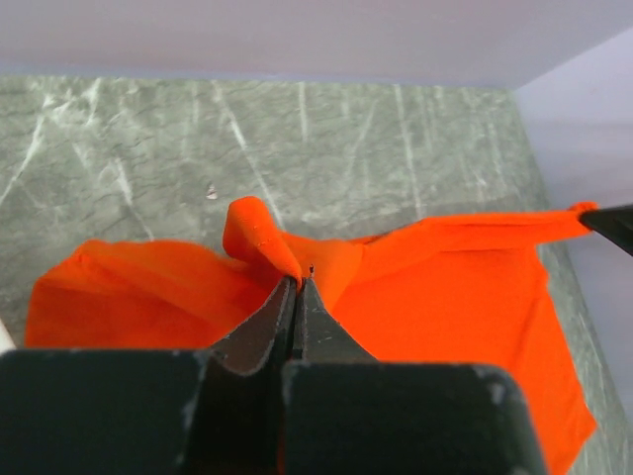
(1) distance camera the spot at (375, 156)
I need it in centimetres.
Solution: 40.9 cm
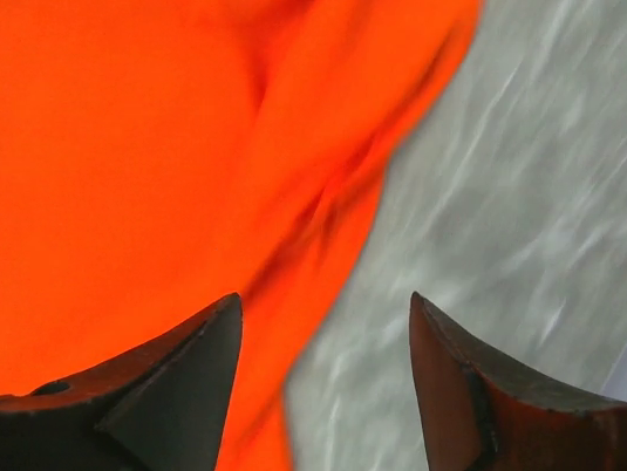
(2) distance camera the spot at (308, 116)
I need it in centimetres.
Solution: 26.9 cm
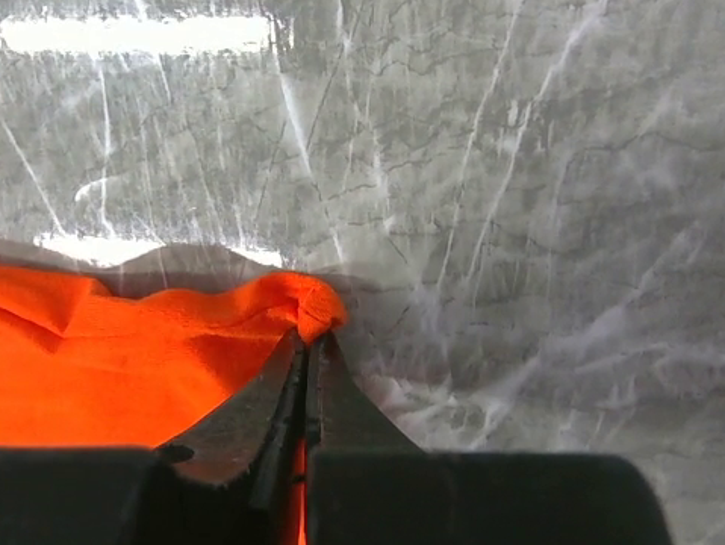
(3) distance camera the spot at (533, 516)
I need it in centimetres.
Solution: 3.2 cm
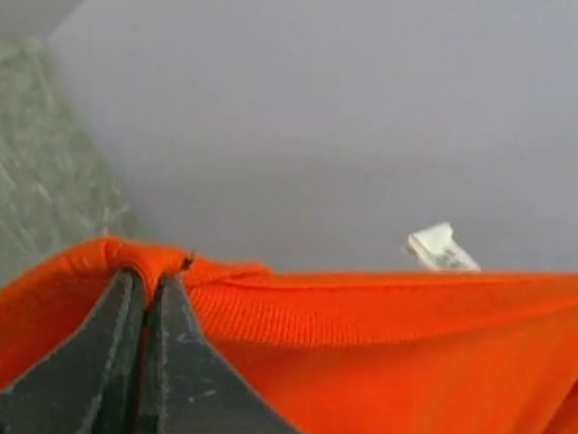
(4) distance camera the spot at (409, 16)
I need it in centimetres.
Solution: 69.9 cm
